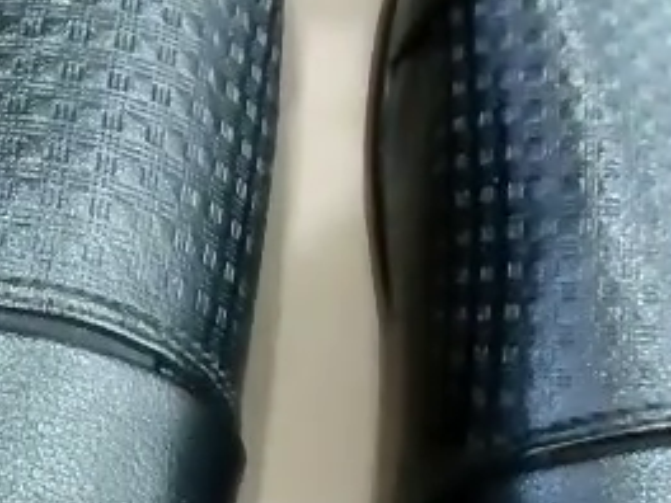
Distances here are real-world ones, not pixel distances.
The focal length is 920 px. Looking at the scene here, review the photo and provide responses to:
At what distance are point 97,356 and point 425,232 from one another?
0.072 m

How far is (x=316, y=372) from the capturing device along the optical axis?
0.193 metres

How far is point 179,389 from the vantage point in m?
0.110

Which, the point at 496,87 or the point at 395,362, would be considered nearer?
the point at 496,87

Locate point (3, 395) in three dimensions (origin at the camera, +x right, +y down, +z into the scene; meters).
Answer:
(-0.036, 0.015, 0.097)

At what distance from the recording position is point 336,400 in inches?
7.71

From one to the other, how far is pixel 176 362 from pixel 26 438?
0.022m

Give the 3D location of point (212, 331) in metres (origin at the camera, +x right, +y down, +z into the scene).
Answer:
(-0.016, 0.010, 0.118)

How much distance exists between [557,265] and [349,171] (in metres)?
0.060

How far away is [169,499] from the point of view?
0.104 metres

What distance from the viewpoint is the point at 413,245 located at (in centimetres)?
16.4

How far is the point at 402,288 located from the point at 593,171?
0.145 feet

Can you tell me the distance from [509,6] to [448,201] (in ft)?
0.111

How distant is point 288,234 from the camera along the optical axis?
0.610 ft

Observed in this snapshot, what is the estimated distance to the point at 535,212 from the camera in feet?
0.462

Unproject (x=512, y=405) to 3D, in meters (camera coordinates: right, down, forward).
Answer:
(0.026, 0.022, 0.134)

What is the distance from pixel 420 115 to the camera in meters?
0.162

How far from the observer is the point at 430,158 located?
15.9cm

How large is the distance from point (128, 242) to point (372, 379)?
0.095 metres
